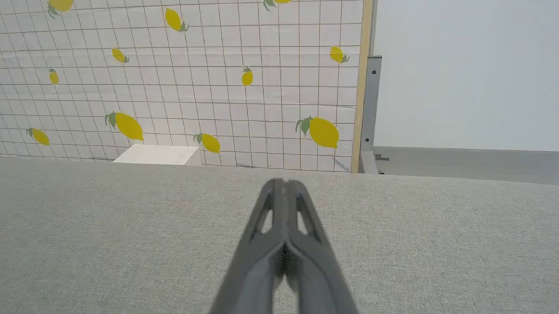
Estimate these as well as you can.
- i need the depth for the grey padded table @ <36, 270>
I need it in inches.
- 12.0 inches
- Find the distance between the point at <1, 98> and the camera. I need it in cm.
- 107.4 centimetres
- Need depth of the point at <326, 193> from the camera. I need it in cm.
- 41.0 centimetres
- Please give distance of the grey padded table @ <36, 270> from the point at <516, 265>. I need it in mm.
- 427 millimetres
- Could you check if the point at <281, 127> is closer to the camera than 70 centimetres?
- no
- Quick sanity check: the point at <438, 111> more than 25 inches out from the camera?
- yes
